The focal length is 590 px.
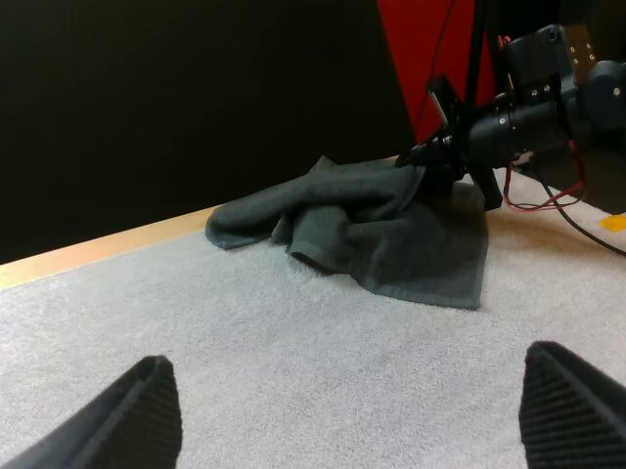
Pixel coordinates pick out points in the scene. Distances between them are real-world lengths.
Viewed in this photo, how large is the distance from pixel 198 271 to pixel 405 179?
0.253m

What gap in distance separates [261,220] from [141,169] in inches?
11.61

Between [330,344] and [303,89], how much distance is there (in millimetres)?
519

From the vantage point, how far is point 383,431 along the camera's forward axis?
18.37 inches

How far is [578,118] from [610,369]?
8.83 inches

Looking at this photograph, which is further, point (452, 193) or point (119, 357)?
point (452, 193)

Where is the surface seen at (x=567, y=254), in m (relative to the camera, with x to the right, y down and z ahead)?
(0.276, 0.011, 0.684)

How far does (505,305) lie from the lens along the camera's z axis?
60.2 cm

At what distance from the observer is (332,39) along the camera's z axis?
925mm

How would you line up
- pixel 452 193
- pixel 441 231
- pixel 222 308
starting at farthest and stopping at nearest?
pixel 452 193, pixel 441 231, pixel 222 308

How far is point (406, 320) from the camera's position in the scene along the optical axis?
1.917ft

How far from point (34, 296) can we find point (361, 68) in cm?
60.2

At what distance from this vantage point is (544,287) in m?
0.628

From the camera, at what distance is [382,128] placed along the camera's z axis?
40.41 inches

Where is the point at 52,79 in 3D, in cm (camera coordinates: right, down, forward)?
(-36.8, -22.3, 80.8)

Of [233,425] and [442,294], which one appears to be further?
[442,294]

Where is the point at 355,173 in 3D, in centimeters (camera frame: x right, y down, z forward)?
(3.4, -8.2, 67.9)

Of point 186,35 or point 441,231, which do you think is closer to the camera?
point 441,231

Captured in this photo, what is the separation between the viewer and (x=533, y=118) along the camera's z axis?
55.9 cm

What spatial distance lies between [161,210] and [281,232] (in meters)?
0.317

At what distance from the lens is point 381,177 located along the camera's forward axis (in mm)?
661

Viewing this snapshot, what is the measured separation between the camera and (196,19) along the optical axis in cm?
83.5

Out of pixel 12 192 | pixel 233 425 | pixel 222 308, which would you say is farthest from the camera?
pixel 12 192
